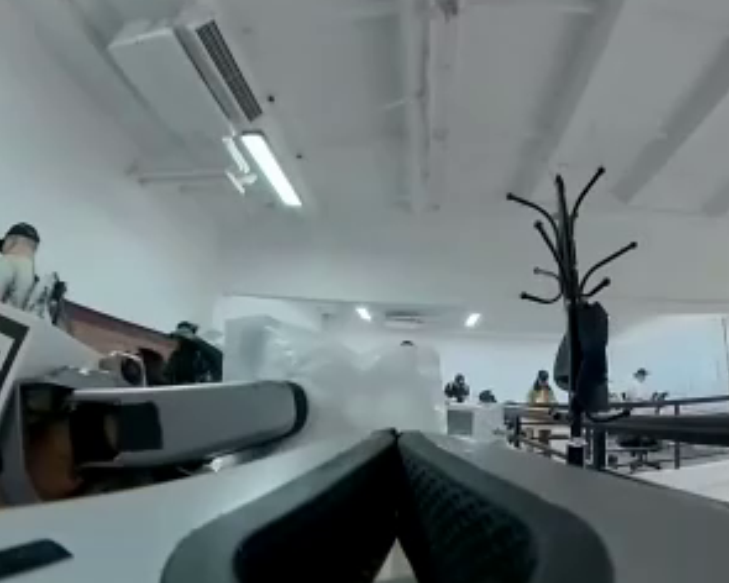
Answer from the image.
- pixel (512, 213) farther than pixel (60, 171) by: 7.0 feet
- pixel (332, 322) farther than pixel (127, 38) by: 11.2 feet
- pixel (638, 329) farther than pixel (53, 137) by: 8.4 feet
